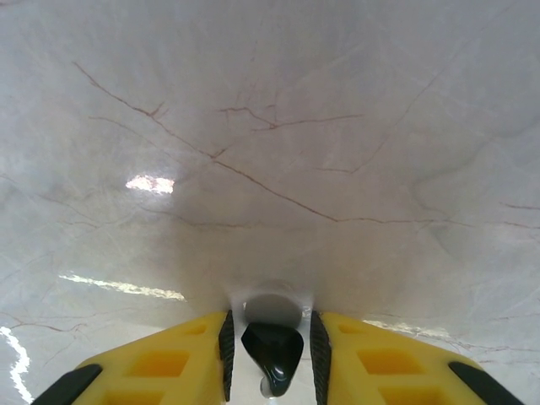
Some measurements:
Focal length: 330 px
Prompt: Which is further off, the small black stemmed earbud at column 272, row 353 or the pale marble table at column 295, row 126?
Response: the small black stemmed earbud

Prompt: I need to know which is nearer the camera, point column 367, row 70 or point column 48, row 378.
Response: point column 367, row 70

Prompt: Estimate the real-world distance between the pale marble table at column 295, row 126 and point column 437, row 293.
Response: roughly 2 in

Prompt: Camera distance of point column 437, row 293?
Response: roughly 3 in

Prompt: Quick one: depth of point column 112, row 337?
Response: roughly 4 in

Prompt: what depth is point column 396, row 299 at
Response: roughly 3 in

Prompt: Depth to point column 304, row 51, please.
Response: roughly 2 in

